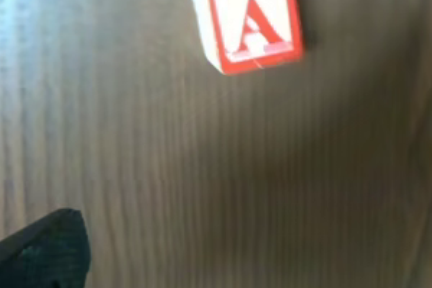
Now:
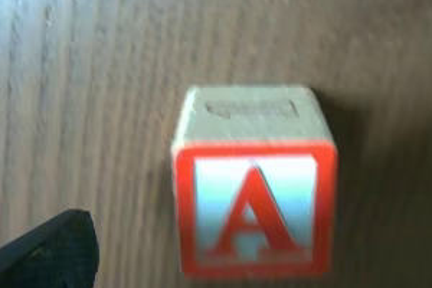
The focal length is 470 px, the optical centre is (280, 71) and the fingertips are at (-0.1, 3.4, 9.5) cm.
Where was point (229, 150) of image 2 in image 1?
out of view
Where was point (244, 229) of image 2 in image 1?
[250, 34]
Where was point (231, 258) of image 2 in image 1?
[247, 54]
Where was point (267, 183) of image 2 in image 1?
[258, 4]
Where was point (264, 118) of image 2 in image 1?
out of view
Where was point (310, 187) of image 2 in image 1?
[283, 1]
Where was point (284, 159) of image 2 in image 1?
out of view
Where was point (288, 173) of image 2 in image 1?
out of view
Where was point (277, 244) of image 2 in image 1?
[271, 41]
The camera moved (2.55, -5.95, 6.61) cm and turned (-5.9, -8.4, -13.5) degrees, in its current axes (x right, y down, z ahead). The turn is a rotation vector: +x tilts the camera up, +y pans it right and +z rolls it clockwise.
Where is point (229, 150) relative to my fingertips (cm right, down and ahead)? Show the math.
Same point in image 1: out of view, so can't triangulate
Depth: about 8.7 cm
Right of the camera = (x - centre x) * depth / focal length = (229 - 280) * 8.7 / 470 = -0.9 cm
Down from the camera = (y - centre y) * depth / focal length = (150 - 71) * 8.7 / 470 = 1.5 cm
Offset = (right, down, depth) - fingertips = (-0.9, 1.5, 8.7) - (-0.1, 3.4, 9.5) = (-0.8, -1.9, -0.8) cm
Would closing now pinch that exact spot? no
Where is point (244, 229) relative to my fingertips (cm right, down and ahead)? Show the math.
Same point in image 1: (250, 34)
Lens distortion: small
Without the rotation = (250, 34) rotated by (5.9, 8.4, 13.5) degrees = (334, -13)
Shift in y = -13 - 229 = -242 px
Pixels from centre = -13 - 71 = -84 px
Depth = (focal length * move down - pixels from centre * move ahead) / shift = (470 * (-5.95) - (-84) * 6.61) / (-242) = (-2796.5 - (-555.24)) / (-242) = -2241.26 / (-242) = 9.3 cm
Right of the camera = (x - centre x) * depth / focal length = (244 - 280) * 9.3 / 470 = -0.7 cm
Down from the camera = (y - centre y) * depth / focal length = (229 - 71) * 9.3 / 470 = 3.1 cm
Offset = (right, down, depth) - fingertips = (-0.7, 3.1, 9.3) - (-0.1, 3.4, 9.5) = (-0.6, -0.3, -0.2) cm
Would closing now pinch that exact spot? yes
